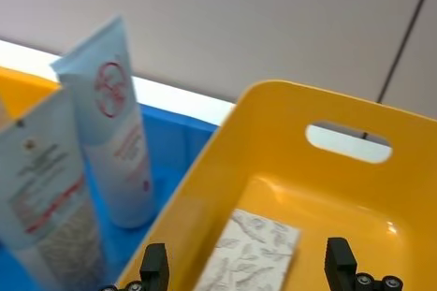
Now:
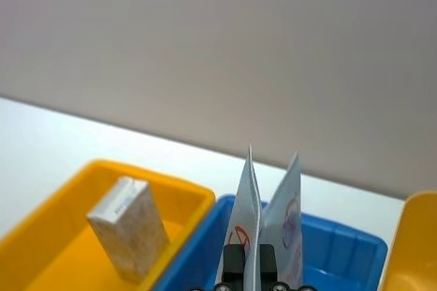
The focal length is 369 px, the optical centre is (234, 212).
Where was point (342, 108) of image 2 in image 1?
[209, 7]
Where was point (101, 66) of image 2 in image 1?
out of view
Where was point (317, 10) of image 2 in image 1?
out of view
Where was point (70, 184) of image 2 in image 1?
out of view
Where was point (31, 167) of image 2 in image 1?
out of view
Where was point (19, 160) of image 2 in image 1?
out of view
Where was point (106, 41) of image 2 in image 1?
out of view
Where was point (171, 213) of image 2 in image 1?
hidden
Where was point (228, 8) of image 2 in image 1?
out of view
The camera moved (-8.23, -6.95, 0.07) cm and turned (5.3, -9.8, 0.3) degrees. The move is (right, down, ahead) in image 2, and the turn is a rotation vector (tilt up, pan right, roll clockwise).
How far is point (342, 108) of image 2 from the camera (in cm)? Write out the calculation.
Same point in image 1: (209, 7)
Lens distortion: small
With the camera's turn undone = (209, 7) rotated by (-5.3, 9.8, -0.3) degrees = (271, 49)
Parallax in x = 271 − 342 = -71 px
Pixels from centre = 271 − 234 = 37 px
Depth = (focal length × move right − pixels from centre × move ahead) ÷ parallax = (369 × (-8.23) − 37 × 0.07) ÷ (-71) = (-3036.87 − 2.59) ÷ (-71) = -3039.46 ÷ (-71) = 42.8 cm
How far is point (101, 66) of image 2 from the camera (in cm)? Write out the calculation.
Same point in image 1: out of view, so can't triangulate
Estimated depth ≈ 57.4 cm
